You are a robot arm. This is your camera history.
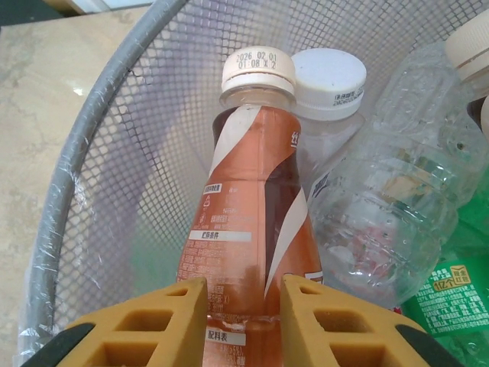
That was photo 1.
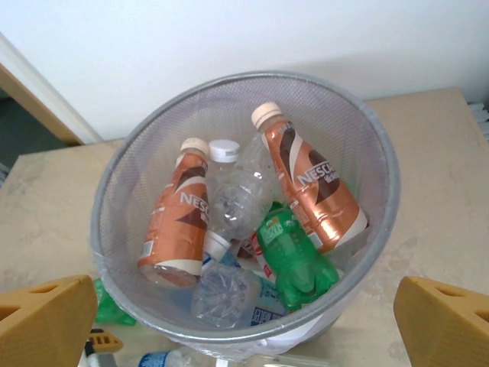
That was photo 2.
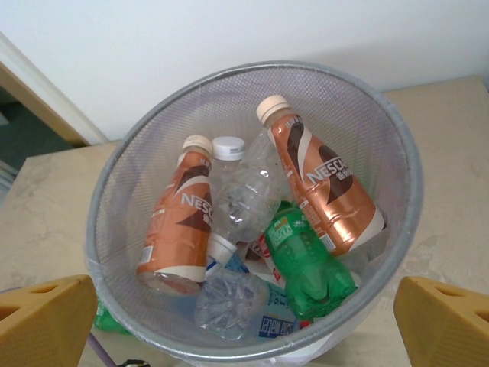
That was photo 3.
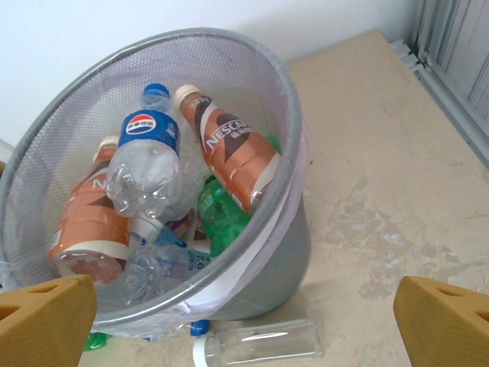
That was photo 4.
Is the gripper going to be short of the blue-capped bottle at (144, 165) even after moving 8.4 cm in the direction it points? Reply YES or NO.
YES
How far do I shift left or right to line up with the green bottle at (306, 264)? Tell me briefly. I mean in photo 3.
5.5 cm to the right, more or less.
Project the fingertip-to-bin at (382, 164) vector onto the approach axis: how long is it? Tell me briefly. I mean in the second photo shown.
14.1 cm from the fingertips.
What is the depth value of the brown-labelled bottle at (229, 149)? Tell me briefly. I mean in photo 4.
It's about 25.9 cm away.
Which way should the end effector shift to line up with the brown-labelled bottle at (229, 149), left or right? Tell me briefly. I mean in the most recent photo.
Pretty sure it's left.
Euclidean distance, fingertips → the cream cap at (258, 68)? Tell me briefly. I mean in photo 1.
That's about 8.2 cm.
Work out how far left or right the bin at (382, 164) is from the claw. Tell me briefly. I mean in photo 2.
Around 10.3 cm to the right.
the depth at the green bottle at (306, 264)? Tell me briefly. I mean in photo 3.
It's 27.1 cm away.
